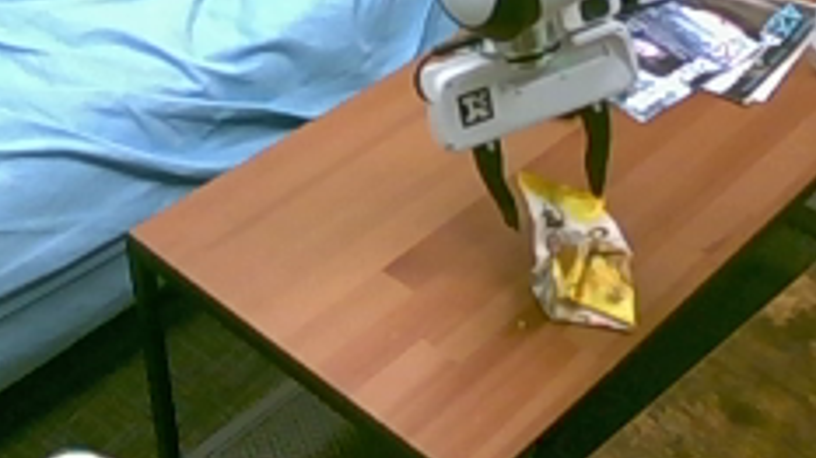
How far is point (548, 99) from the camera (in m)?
1.238
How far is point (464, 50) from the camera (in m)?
1.211
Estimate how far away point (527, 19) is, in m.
1.050
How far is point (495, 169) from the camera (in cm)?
124.6
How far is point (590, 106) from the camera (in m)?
1.264
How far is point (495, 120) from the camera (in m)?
1.225
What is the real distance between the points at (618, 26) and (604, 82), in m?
0.054
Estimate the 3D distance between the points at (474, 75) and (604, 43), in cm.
12.8
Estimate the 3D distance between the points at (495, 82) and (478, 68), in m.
0.023
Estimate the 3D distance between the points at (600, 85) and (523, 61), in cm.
8.8
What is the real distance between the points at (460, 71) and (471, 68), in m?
0.010
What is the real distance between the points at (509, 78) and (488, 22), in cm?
17.4
